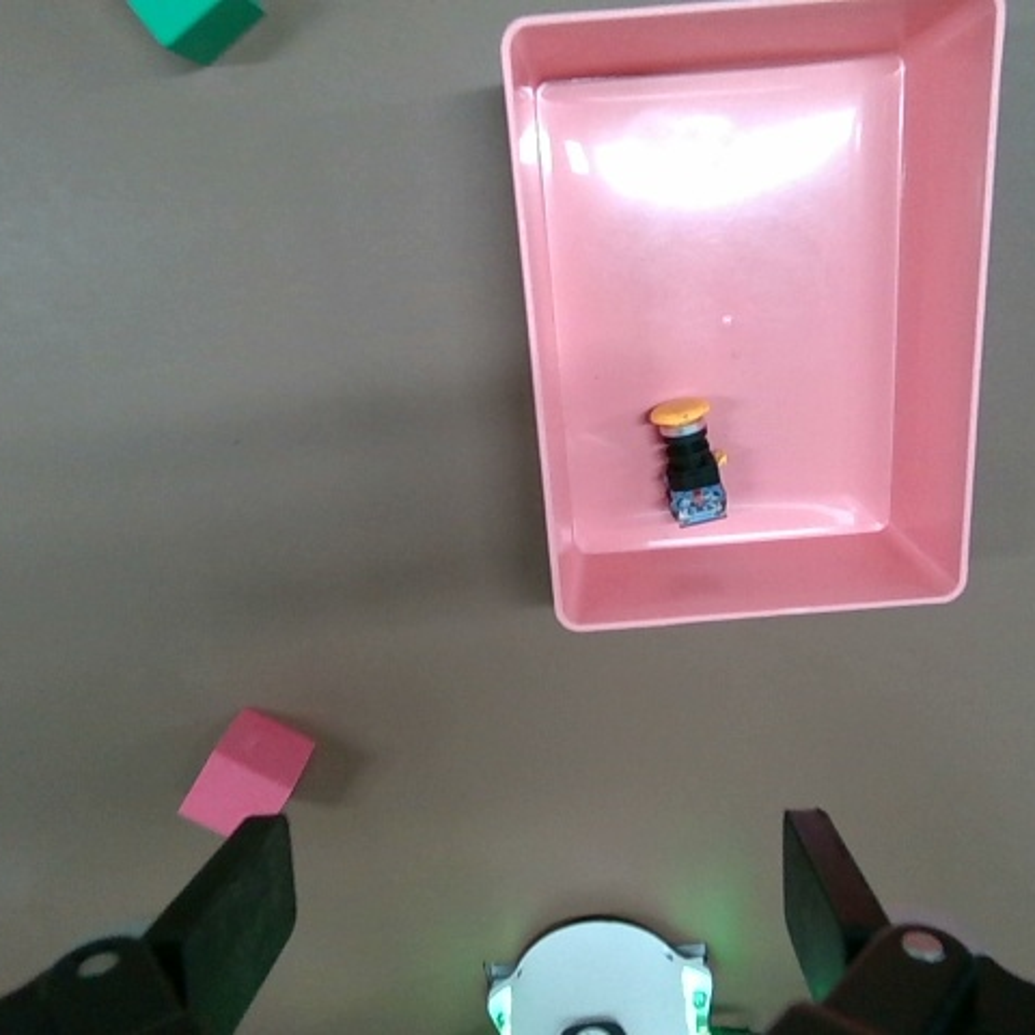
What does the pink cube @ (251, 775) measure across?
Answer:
60 mm
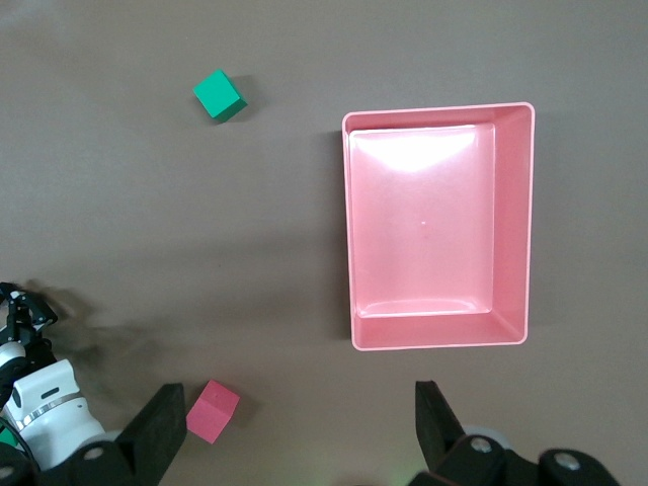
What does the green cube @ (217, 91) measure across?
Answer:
51 mm
